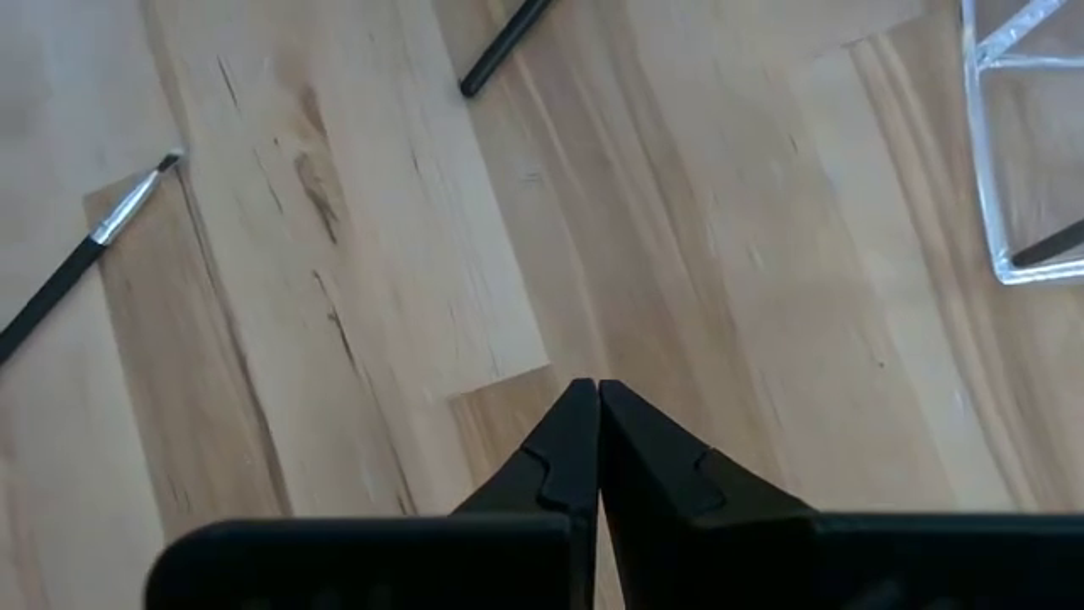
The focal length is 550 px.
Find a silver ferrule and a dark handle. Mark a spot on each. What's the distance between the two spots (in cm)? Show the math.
Silver ferrule: at (110, 226), depth ≈ 17.5 cm
Dark handle: at (88, 251), depth ≈ 17.6 cm
Gap in the image plane ≈ 1.1 cm
Depth gap = 17.6 - 17.5 = 0.1 cm
Straight-line distance = √(gap in the image plane² + depth gap²) = √(1.1² + 0.1²) = 1.1 cm
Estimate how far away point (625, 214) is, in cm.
15.4
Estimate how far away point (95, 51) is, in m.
0.182
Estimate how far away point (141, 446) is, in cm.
17.0
